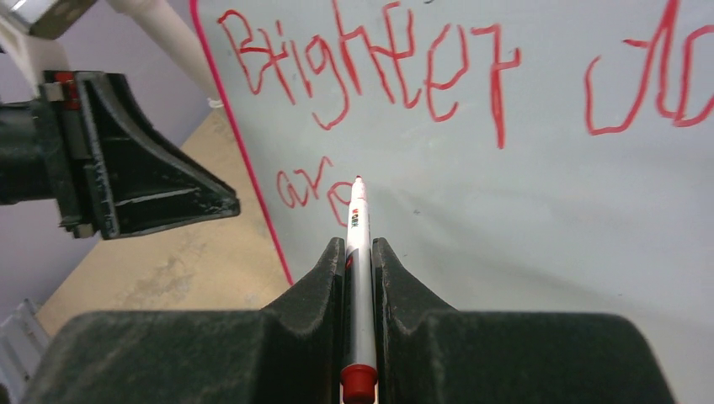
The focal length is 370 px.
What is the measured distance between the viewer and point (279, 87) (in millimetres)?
235

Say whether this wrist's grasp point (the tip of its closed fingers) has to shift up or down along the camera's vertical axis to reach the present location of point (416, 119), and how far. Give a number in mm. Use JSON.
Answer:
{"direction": "up", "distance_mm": 74}

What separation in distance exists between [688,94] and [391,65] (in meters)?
0.13

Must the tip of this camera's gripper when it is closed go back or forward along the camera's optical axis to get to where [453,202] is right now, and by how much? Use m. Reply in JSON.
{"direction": "forward", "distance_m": 0.070}

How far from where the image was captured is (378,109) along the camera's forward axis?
0.21m

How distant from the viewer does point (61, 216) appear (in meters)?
0.21

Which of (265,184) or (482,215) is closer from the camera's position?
(482,215)

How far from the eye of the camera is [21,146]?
205 millimetres

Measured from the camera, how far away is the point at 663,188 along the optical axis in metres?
0.16

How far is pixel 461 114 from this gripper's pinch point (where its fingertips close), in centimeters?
9.8

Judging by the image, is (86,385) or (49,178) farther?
(49,178)

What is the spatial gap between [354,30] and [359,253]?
0.12 m

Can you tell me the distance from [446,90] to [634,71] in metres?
0.08

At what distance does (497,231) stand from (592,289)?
6.0cm

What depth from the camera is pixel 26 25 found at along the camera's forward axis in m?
0.19

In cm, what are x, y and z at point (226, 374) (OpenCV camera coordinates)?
(-1.2, 1.4, 3.0)

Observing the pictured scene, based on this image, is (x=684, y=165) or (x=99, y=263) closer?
(x=684, y=165)

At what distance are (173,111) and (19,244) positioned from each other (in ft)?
0.97

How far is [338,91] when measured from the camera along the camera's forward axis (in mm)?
215

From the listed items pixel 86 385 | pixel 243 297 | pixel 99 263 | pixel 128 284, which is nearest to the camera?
pixel 86 385

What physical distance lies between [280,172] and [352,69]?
10.6 centimetres

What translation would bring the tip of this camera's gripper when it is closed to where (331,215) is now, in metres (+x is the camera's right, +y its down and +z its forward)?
(-0.023, -0.020, 0.128)

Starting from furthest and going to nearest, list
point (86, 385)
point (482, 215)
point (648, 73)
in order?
point (482, 215) → point (648, 73) → point (86, 385)

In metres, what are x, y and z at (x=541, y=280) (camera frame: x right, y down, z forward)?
(0.106, 0.044, 0.217)

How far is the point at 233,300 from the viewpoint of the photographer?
41.7 cm

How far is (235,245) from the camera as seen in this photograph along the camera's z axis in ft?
1.52

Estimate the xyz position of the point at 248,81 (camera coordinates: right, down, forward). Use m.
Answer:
(-0.077, -0.084, 0.243)
